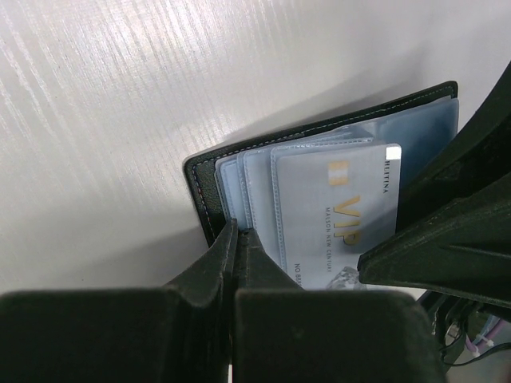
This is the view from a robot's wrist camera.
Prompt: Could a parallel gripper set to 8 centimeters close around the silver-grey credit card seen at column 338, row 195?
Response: yes

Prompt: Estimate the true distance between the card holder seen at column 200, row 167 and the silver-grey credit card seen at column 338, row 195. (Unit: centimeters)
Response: 6.2 centimeters

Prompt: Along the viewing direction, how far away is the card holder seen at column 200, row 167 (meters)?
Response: 0.135 meters

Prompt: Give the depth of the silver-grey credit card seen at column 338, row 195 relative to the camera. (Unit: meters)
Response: 0.141 meters

